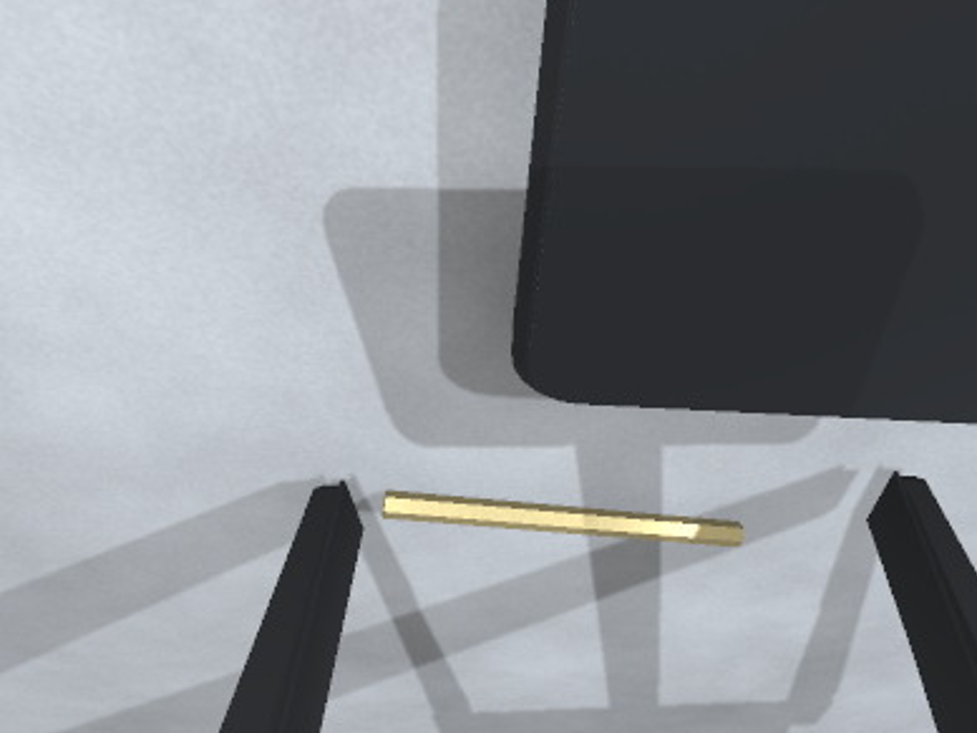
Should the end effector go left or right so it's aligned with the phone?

To bring the tool in line with the phone, nudge it right.

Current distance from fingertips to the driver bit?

The distance from the fingertips to the driver bit is 1.3 centimetres.

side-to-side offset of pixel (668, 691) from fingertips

The sideways correction needed to align the end effector with pixel (668, 691) is 1.9 centimetres right.

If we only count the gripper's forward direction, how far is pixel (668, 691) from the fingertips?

Pixel (668, 691) lies ahead of the gripper tips, along the gripper axis, by 0.7 centimetres.

